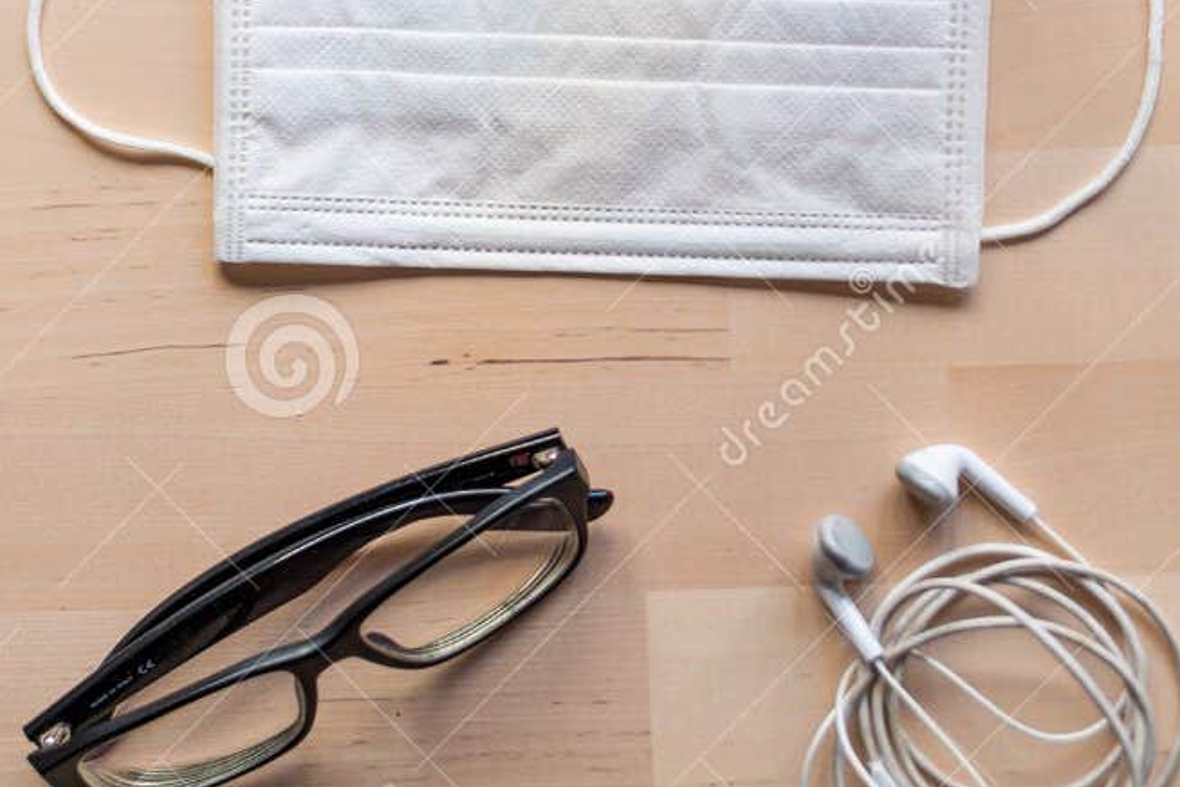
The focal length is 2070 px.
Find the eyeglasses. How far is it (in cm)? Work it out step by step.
Location: (383, 627)
Endpoints: (42, 778), (585, 477)
Apparent size = sqrt((585 - 42)**2 + (778 - 477)**2) = 621 px
Actual size ~ 13.7 cm
Depth = focal length * actual size / apparent size = 2070 * 13.7 / 621 = 45.7 cm
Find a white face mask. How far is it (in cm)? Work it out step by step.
Location: (596, 65)
Endpoints: (24, 38), (1159, 82)
Apparent size = sqrt((1159 - 24)**2 + (82 - 38)**2) = 1136 px
Actual size ~ 25.7 cm
Depth = focal length * actual size / apparent size = 2070 * 25.7 / 1136 = 46.8 cm
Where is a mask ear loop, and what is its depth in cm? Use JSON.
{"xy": [1150, 56], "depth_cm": 47.0}
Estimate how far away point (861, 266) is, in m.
0.467
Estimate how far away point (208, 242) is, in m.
0.472
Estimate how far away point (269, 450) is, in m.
0.469
